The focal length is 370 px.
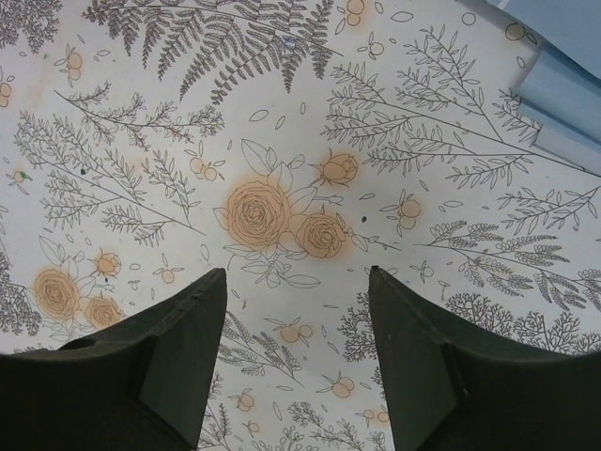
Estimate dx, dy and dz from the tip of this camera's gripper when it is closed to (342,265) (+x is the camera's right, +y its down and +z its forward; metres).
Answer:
(0.026, 0.002, 0.067)

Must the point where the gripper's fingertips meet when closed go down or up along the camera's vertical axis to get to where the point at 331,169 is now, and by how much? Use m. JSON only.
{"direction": "up", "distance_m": 0.053}

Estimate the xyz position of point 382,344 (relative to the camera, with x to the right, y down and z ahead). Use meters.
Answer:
(0.028, 0.039, 0.124)

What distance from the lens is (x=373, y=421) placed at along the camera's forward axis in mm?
230

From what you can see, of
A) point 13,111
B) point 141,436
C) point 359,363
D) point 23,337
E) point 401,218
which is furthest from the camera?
point 23,337

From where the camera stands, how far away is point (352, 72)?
19.6 centimetres

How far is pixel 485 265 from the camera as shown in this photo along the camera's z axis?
197mm

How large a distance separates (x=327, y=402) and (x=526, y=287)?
13.6 centimetres

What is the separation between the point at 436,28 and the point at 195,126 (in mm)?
142

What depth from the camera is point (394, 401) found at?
4.26 inches

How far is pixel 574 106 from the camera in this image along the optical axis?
0.17 metres

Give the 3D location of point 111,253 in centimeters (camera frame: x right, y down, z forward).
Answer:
(-13.1, 1.6, 25.3)

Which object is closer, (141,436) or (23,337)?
(141,436)

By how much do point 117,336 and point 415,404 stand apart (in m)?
0.07

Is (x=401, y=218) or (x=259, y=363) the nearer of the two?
(x=401, y=218)

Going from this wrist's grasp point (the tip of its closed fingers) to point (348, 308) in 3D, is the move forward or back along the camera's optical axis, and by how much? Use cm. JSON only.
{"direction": "forward", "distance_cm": 7.1}

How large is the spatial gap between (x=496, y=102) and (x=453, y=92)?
0.02 metres

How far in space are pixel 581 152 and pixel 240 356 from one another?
224 millimetres

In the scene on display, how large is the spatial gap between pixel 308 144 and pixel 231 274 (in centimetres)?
9.4

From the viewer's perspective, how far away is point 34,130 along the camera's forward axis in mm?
250

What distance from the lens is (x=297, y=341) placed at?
232 mm

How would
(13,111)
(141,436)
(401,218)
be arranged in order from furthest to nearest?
(13,111) > (401,218) > (141,436)

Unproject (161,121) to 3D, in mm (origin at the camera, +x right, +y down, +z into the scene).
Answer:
(-86, -67, 227)

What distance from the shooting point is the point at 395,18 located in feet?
0.61

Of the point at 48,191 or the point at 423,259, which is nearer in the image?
the point at 423,259

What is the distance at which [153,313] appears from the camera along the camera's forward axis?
0.317 ft

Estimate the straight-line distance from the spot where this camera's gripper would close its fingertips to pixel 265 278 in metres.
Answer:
0.08
